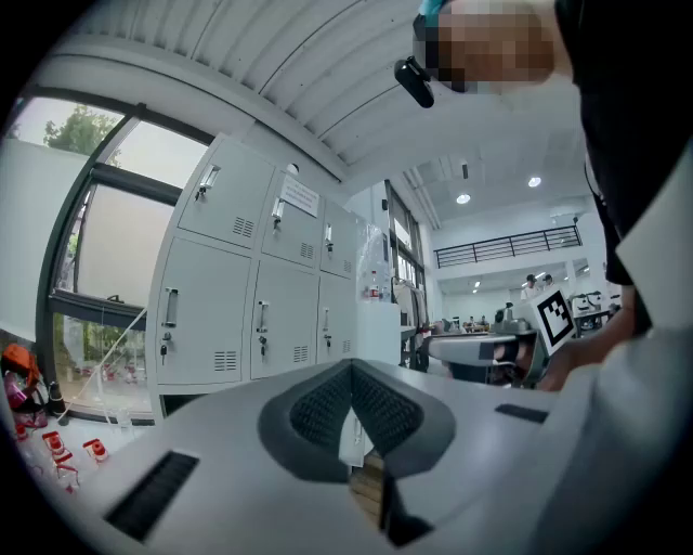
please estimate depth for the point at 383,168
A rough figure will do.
1.5 m.
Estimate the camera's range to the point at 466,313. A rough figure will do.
5.4 m.
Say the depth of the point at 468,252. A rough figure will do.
5.0 m.
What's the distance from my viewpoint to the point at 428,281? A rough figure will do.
5.1 m.
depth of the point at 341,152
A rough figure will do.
1.6 m.
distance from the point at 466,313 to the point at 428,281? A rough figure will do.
2.3 m.
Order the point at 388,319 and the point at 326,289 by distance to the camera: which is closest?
The point at 326,289.
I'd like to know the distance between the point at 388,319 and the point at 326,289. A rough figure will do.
0.6 m.
